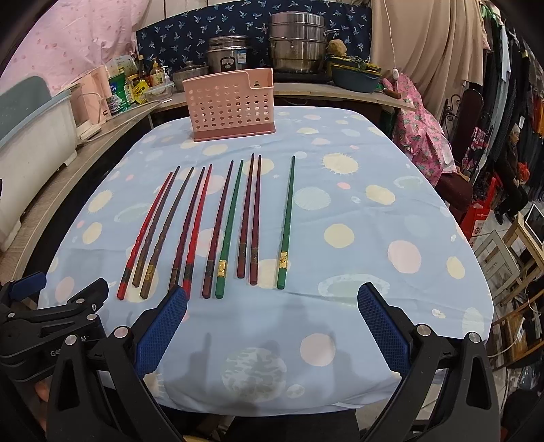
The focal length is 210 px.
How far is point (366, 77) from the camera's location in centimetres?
64.2

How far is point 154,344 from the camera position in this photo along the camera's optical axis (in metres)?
0.068

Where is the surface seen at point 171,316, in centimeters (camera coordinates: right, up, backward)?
(-5.0, -4.3, -8.8)

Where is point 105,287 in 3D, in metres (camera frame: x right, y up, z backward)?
(-0.140, -0.049, -0.129)

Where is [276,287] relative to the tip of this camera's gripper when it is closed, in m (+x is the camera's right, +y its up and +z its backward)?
(0.002, -0.019, -0.063)

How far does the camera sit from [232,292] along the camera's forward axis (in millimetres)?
190

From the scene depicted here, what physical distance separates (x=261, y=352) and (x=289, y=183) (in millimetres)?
223

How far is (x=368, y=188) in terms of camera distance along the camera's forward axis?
0.286 m

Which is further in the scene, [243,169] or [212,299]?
[243,169]

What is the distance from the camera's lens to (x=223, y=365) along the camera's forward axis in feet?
0.469

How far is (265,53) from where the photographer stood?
93.7 centimetres

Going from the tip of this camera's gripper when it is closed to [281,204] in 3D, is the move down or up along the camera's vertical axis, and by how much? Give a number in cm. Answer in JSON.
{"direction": "up", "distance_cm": 6.8}

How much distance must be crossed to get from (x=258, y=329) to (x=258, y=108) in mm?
403

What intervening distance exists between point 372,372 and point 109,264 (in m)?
0.316

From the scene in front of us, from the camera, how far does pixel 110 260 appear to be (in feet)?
0.706

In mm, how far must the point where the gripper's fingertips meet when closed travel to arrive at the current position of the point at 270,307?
61

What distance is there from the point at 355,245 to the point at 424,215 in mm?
137

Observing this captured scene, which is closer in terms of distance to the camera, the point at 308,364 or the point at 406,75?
the point at 308,364

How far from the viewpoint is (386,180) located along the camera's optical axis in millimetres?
301

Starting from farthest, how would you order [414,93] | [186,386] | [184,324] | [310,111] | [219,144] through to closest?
[414,93]
[310,111]
[219,144]
[184,324]
[186,386]

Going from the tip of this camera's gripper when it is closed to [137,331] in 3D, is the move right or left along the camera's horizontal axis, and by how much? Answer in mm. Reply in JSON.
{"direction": "left", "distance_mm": 56}

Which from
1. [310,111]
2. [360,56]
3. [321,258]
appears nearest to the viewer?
[321,258]

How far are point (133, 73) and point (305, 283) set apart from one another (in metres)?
1.440

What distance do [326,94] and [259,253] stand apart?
0.711 meters

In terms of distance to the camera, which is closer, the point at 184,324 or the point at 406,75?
the point at 184,324

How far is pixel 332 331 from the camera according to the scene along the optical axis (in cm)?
16.0

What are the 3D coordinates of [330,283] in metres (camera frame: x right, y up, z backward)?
(0.055, -0.052, -0.192)
